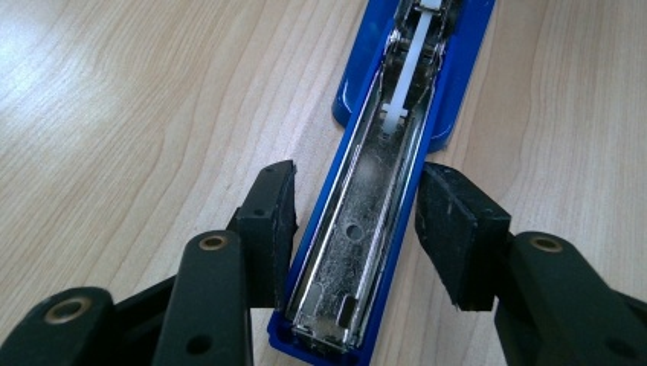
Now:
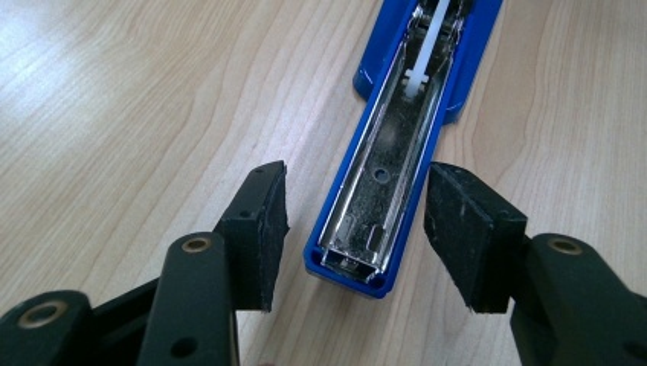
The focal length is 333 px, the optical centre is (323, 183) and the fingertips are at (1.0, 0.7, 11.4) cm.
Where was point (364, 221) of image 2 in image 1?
[334, 291]
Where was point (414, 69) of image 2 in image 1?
[391, 102]
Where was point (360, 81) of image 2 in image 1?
[339, 109]
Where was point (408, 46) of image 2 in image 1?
[385, 75]
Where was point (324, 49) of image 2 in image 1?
[301, 74]
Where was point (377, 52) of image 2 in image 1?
[356, 75]
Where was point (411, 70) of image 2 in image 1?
[388, 104]
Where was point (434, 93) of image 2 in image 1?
[415, 127]
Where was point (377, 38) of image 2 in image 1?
[356, 61]
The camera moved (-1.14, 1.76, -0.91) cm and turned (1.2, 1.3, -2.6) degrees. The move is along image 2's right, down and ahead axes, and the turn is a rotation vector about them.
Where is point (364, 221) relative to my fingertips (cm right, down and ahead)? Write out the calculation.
Same point in image 1: (334, 291)
Lens distortion: small
With the camera's turn undone = (334, 291) rotated by (-1.2, -1.3, 2.6) degrees = (321, 299)
Shift in y = 299 − 221 = 78 px
Pixels from centre = 299 − 183 = 116 px
Depth = (focal length × move down − pixels from centre × move ahead) / shift = (333 × 1.76 − 116 × (-0.91)) / 78 = (586.08 − (-105.56)) / 78 = 691.64 / 78 = 8.9 cm
Right of the camera = (x − centre x) × depth / focal length = (364 − 323) × 8.9 / 333 = 1.1 cm
Down from the camera = (y − centre y) × depth / focal length = (221 − 183) × 8.9 / 333 = 1.0 cm
Offset = (right, down, depth) − fingertips = (1.1, 1.0, 8.9) − (1.0, 0.7, 11.4) = (0.1, 0.3, -2.5) cm
Between the fingers? yes
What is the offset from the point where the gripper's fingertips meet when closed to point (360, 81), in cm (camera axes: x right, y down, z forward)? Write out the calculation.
Same point in image 1: (339, 109)
Lens distortion: small
With the camera's turn undone = (339, 109) rotated by (-1.2, -1.3, 2.6) degrees = (335, 117)
Shift in y = 117 − 81 = 36 px
Pixels from centre = 117 − 183 = -66 px
Depth = (focal length × move down − pixels from centre × move ahead) / shift = (333 × 1.76 − (-66) × (-0.91)) / 36 = (586.08 − 60.06) / 36 = 526.02 / 36 = 14.6 cm
Right of the camera = (x − centre x) × depth / focal length = (360 − 323) × 14.6 / 333 = 1.6 cm
Down from the camera = (y − centre y) × depth / focal length = (81 − 183) × 14.6 / 333 = -4.5 cm
Offset = (right, down, depth) − fingertips = (1.6, -4.5, 14.6) − (1.0, 0.7, 11.4) = (0.6, -5.2, 3.2) cm
Between the fingers? no
